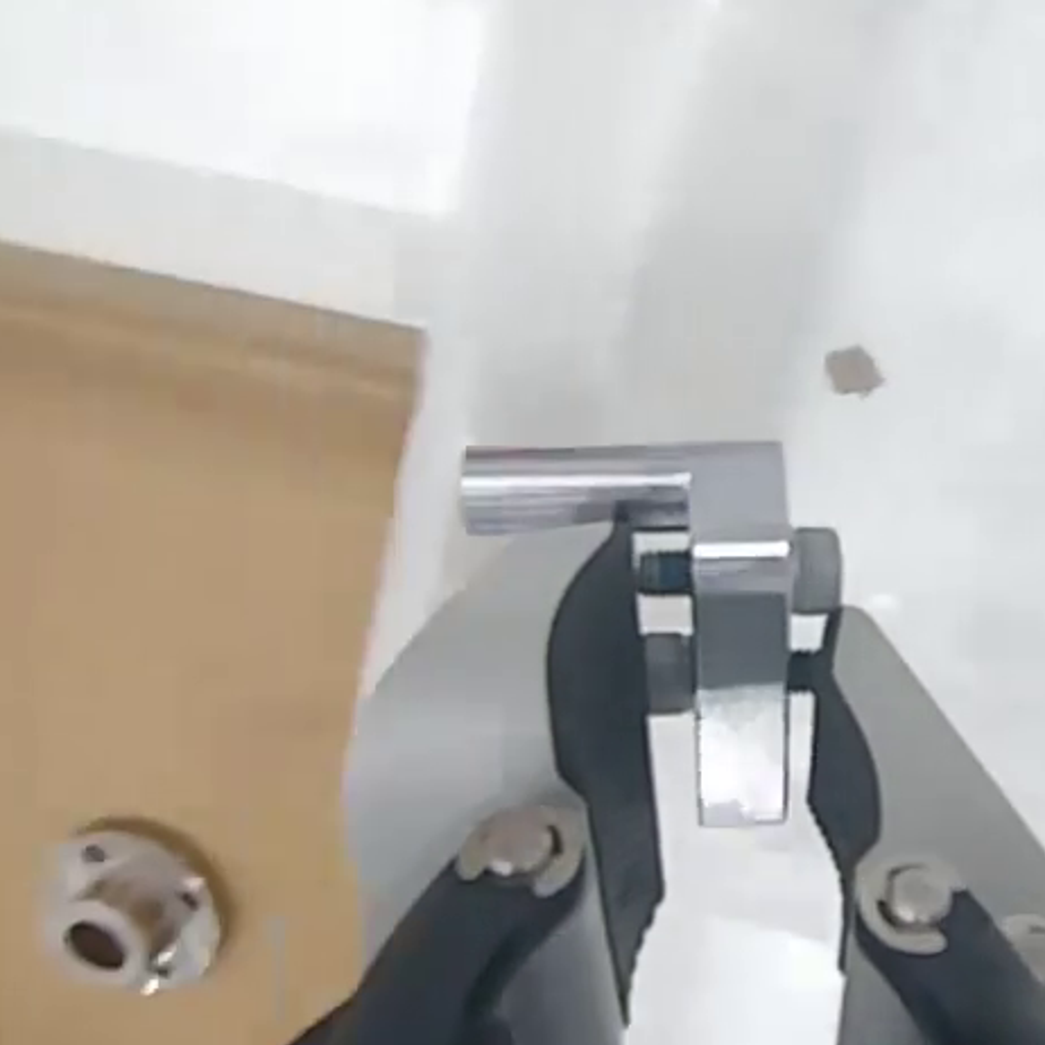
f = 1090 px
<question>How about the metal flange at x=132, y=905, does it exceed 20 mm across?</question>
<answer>yes</answer>
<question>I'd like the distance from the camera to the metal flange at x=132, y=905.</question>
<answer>about 315 mm</answer>
